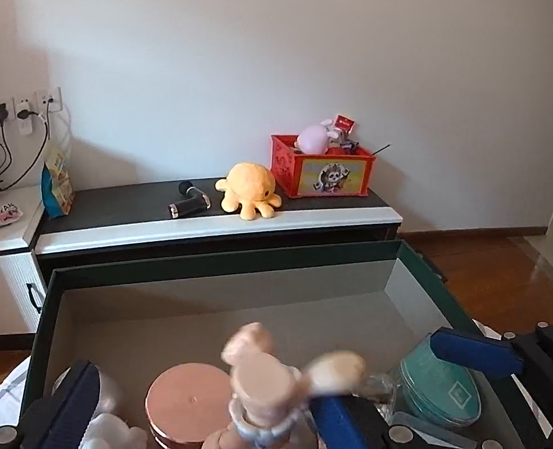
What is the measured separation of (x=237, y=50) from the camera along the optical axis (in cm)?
108.2

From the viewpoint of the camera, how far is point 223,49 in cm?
106.5

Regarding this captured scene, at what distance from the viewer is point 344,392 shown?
0.094 m

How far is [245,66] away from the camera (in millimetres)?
1121

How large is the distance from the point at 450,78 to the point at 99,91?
1.525 meters

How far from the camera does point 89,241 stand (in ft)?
2.765

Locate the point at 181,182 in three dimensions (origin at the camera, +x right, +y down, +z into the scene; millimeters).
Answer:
(-323, -149, 1167)

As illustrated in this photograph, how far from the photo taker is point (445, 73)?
141.1 cm

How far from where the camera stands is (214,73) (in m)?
1.098

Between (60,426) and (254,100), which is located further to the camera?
(254,100)

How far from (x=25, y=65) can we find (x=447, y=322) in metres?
1.245

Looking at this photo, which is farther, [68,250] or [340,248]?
[68,250]

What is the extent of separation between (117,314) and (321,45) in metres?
1.237

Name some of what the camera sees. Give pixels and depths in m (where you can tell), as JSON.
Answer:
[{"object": "box", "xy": [208, 263], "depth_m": 0.239}, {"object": "blurred doll", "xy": [264, 409]}]

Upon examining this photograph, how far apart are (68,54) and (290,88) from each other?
776 mm

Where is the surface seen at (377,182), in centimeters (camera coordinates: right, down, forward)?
(48.0, -20.1, 157.5)

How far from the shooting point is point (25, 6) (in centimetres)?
72.5

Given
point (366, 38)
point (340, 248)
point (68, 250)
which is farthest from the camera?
point (366, 38)
